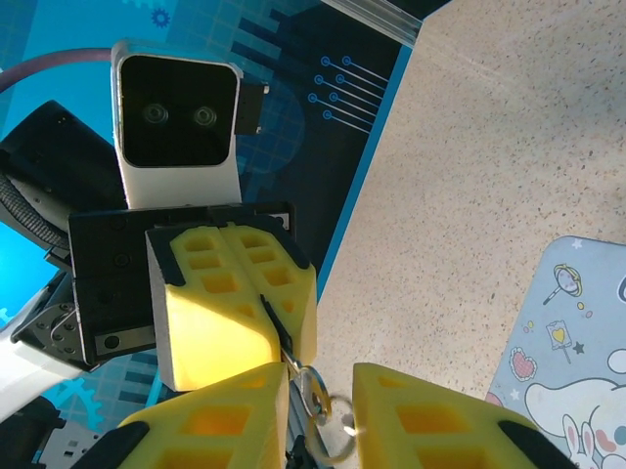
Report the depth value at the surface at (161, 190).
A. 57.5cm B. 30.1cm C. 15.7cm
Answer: C
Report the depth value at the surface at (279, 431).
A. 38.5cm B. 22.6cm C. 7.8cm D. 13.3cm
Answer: C
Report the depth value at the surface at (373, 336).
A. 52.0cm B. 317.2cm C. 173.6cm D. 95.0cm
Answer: A
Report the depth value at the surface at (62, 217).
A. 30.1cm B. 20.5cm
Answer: B
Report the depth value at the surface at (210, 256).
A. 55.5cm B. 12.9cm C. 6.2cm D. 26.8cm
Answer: B
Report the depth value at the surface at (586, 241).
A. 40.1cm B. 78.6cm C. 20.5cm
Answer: C
